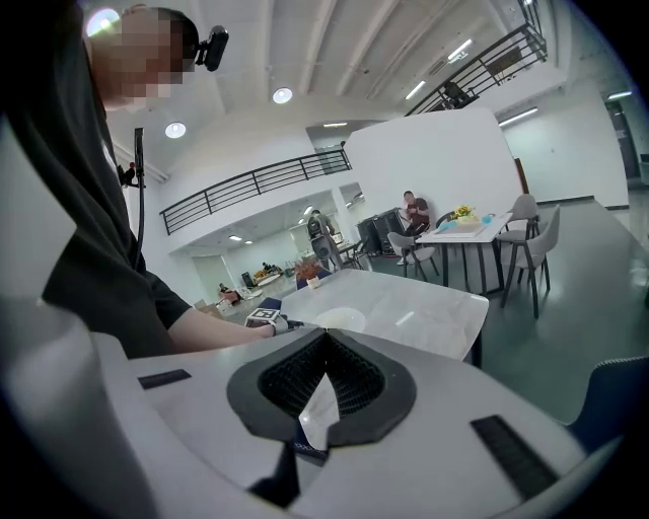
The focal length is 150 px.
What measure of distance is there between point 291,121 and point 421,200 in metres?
4.603

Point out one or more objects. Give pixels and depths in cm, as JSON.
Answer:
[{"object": "plate", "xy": [343, 318], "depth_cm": 39.6}]

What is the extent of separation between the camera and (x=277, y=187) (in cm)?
402.1

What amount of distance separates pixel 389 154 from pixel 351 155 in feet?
5.385

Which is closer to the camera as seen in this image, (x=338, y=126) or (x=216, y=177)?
(x=216, y=177)

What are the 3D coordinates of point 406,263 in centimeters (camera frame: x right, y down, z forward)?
(94.2, 9.8, 170.8)

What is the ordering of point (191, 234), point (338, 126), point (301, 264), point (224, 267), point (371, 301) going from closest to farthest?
point (371, 301)
point (301, 264)
point (191, 234)
point (338, 126)
point (224, 267)

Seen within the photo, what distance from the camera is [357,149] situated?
393.2 cm

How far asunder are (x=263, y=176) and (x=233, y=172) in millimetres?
862

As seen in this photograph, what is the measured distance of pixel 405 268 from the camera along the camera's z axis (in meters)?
1.731

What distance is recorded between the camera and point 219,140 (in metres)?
3.382

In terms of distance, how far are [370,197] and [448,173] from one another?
2.375 metres

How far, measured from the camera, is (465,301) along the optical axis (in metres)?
0.387

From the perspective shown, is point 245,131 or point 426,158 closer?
point 426,158

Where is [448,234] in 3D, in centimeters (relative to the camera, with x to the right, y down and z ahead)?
(94.0, -15.6, 100.1)

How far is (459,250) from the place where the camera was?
2.250 m

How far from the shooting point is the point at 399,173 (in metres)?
3.055

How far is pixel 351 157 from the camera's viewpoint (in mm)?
4348
